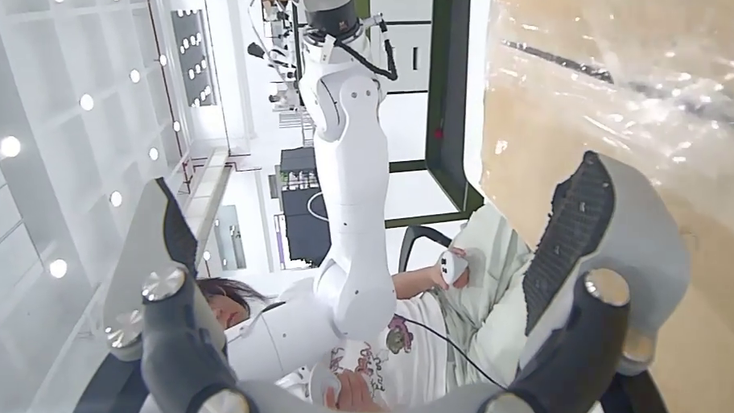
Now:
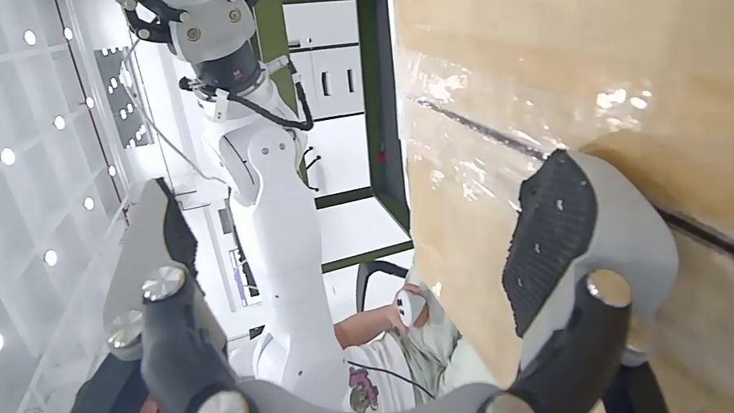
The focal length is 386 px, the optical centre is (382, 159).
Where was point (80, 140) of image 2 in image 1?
[152, 94]
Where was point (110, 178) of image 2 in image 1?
[174, 133]
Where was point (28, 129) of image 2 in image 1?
[107, 78]
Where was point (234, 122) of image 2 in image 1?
[333, 66]
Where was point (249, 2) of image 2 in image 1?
out of view
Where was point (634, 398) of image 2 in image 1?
on the gripper
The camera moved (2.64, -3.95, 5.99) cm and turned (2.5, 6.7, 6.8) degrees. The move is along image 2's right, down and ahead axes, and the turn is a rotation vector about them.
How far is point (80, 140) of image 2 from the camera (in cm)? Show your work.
In image 1: (152, 94)
Lens distortion: too large to triangulate
Estimated depth ≈ 606.7 cm
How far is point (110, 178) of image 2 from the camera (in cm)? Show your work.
In image 1: (174, 133)
Lens distortion: small
With the camera's turn undone = (174, 133) rotated by (-2.5, -6.7, -6.8) degrees = (111, 178)
Shift in x = 111 − 110 = 1 px, too small to triangulate
Estimated depth ≈ 646.3 cm
